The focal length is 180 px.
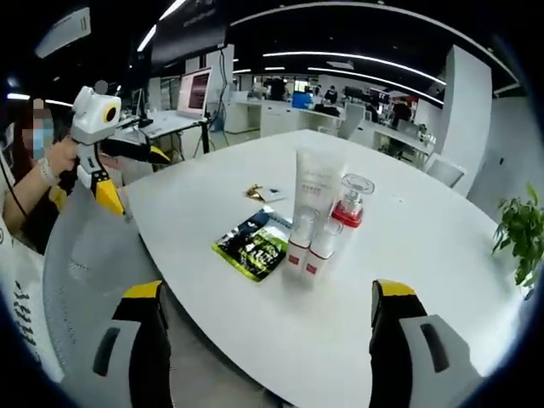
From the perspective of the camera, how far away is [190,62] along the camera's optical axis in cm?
331.1

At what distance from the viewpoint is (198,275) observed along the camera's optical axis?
0.843 ft

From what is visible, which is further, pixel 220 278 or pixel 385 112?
pixel 385 112

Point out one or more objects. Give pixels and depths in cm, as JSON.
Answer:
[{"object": "tall tube", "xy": [316, 189], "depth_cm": 21.0}, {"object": "perfume bottle", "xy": [348, 204], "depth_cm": 19.5}]

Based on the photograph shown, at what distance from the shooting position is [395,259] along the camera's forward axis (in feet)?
0.95

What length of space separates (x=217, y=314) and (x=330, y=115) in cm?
267.8

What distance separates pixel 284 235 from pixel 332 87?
20.141ft

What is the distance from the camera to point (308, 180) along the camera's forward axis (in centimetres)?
21.2

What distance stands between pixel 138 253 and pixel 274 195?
344 millimetres

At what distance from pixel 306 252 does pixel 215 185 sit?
13.77 inches

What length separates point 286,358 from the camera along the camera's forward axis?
0.16m

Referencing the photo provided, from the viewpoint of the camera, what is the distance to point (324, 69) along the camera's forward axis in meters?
4.48

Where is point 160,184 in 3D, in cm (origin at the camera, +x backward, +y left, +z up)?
(-48.5, 33.9, 6.4)

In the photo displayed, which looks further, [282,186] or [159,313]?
[282,186]

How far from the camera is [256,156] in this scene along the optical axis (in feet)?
2.23

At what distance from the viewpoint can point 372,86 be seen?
4030 mm

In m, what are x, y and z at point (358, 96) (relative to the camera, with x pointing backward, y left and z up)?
(-4.330, -2.743, 3.344)

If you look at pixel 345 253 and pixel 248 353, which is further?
pixel 345 253
